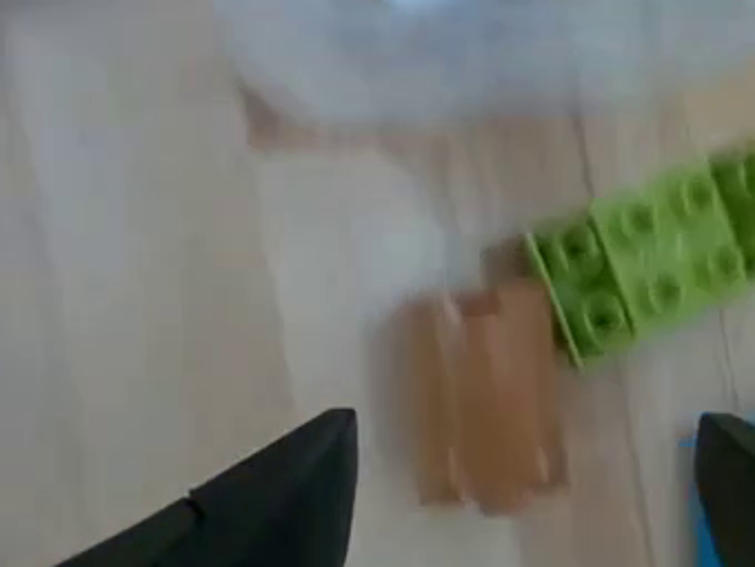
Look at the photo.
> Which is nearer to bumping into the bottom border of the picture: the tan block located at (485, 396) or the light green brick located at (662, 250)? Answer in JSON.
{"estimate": "the tan block"}
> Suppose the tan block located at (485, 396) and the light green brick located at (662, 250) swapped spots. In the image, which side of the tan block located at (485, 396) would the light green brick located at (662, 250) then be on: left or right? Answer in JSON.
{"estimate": "left"}
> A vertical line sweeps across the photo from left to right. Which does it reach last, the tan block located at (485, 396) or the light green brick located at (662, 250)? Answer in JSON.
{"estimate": "the light green brick"}
